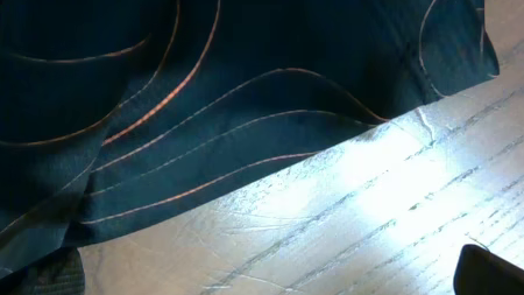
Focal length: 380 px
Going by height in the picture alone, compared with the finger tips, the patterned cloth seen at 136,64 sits higher.
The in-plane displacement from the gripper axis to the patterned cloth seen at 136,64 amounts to 1 inch to the left and 2 inches up.
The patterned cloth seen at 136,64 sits 2 inches from the gripper's fingertips.
